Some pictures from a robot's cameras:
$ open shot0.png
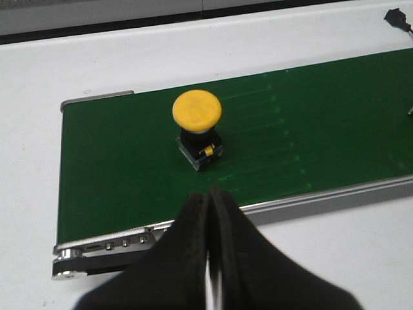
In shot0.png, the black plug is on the right.
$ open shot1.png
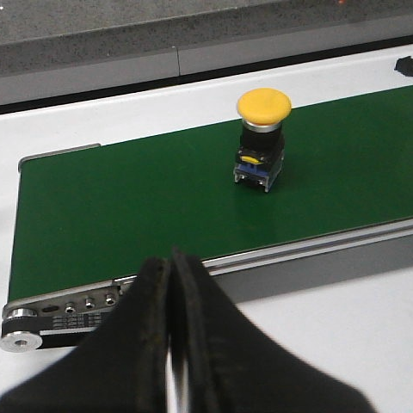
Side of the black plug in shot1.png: right.
